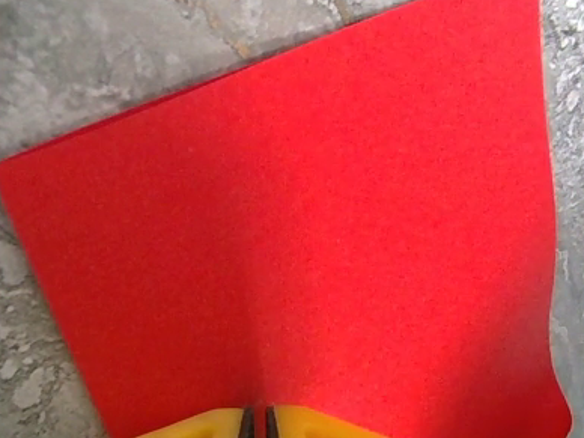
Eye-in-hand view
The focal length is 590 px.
pixel 228,318/pixel 523,101 closer to camera: pixel 228,318
pixel 372,119 distance to camera: 4in
pixel 372,366-pixel 262,6 closer to camera: pixel 262,6
distance from camera to pixel 511,399: 5in
pixel 501,235 depth: 5in
pixel 262,6 / pixel 501,235 distance: 3in
